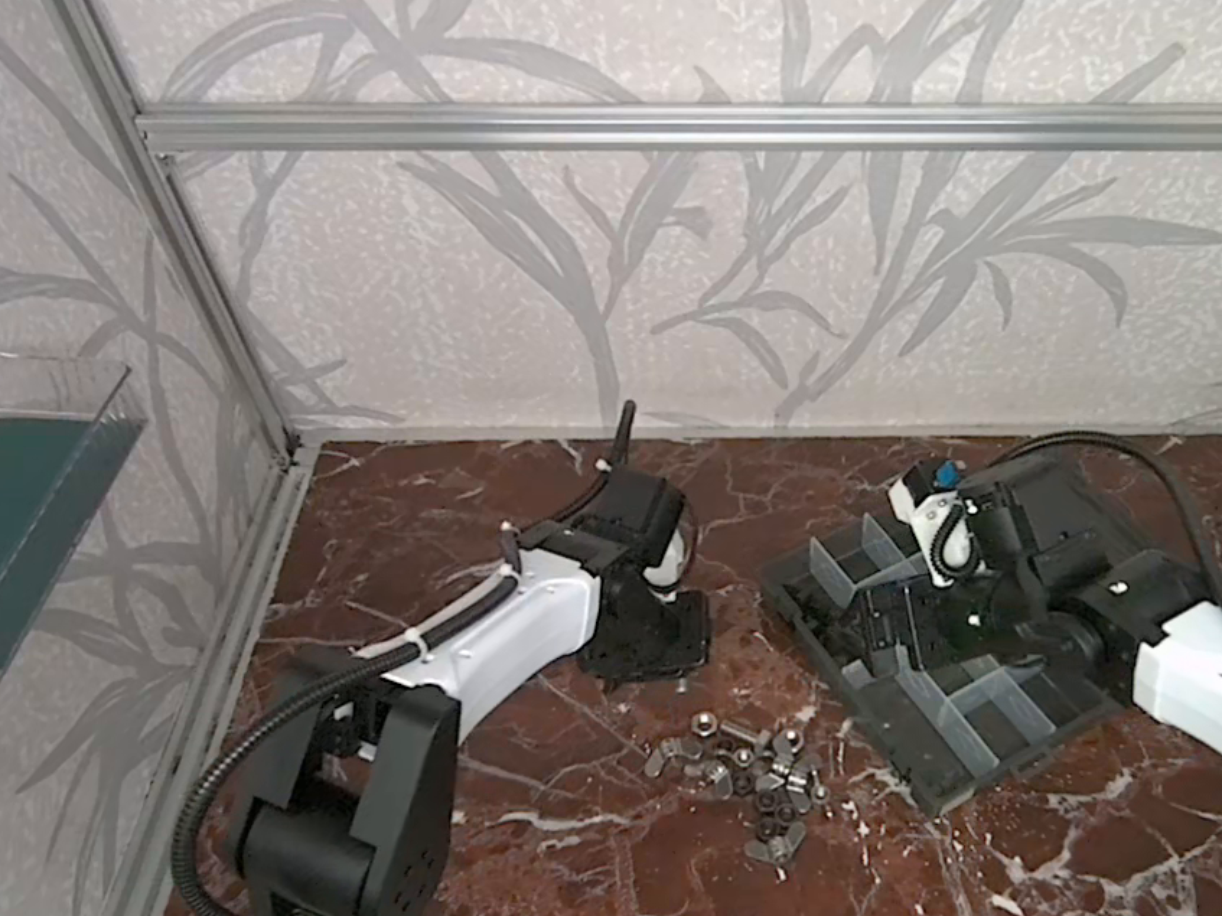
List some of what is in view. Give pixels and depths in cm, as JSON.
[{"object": "pile of screws and nuts", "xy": [765, 769], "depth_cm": 96.1}]
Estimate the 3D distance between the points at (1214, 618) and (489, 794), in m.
0.64
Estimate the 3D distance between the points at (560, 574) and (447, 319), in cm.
58.3
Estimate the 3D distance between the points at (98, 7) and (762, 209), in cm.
59.4
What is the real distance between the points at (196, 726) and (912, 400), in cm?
84.1
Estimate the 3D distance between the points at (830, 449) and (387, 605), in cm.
51.7
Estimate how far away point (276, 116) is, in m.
0.96
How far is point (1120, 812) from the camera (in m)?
0.95
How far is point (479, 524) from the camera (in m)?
1.16
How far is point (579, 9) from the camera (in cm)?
90.7
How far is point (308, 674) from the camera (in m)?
0.53
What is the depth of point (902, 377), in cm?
123.5
